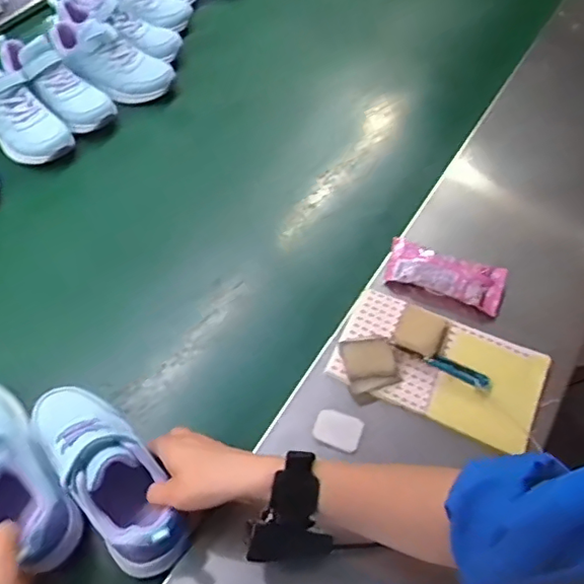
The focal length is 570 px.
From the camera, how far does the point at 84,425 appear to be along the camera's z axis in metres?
0.530

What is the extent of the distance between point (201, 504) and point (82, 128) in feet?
1.907

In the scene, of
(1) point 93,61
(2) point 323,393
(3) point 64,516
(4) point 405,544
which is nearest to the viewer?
(4) point 405,544

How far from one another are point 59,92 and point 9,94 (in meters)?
0.065

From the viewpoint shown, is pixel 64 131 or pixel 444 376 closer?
pixel 444 376

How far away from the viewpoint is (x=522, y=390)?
59.2 centimetres

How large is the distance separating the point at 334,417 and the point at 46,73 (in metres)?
0.631

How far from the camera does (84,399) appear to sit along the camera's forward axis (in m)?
0.568

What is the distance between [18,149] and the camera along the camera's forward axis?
2.575 ft

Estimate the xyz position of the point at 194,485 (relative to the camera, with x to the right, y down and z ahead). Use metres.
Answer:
(-0.080, 0.158, 0.466)

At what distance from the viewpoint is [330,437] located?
566 mm

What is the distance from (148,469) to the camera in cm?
50.3

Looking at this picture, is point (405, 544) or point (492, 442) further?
point (492, 442)

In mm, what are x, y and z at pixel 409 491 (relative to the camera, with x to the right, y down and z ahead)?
(95, 162, 463)

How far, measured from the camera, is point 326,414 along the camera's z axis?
0.573 m

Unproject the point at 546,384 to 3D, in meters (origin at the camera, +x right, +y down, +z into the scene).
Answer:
(0.269, 0.098, 0.601)

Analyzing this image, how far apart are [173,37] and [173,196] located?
24.7cm

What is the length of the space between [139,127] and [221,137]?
0.130 meters

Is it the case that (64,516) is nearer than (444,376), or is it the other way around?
(64,516)

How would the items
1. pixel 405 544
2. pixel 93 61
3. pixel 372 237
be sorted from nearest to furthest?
pixel 405 544
pixel 372 237
pixel 93 61

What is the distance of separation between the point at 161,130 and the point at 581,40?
72.0cm

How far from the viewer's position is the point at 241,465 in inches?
18.42

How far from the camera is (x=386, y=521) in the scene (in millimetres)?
465
